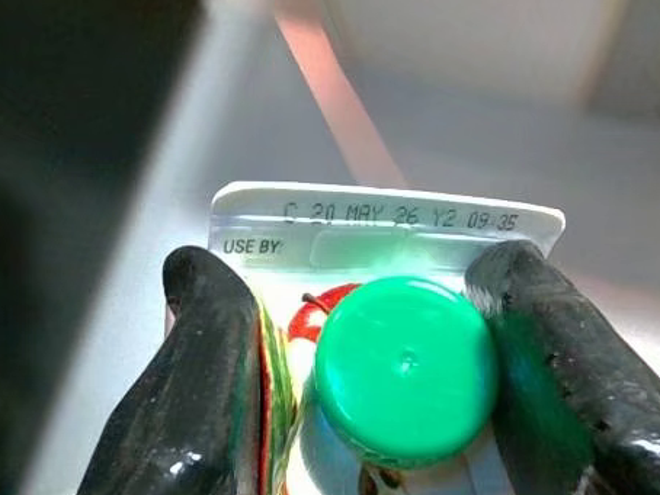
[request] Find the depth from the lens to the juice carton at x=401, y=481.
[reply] roughly 8.7 centimeters
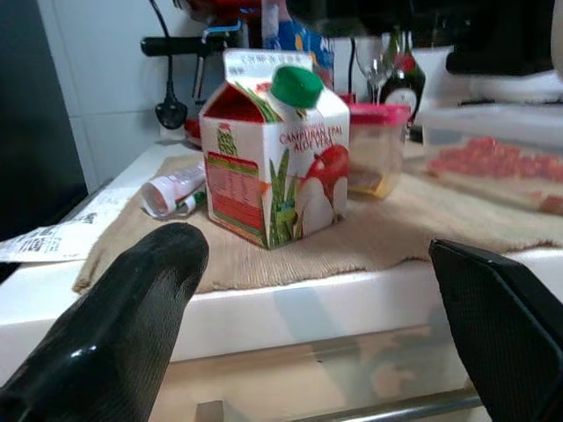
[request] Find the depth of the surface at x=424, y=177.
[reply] roughly 32.4 centimeters
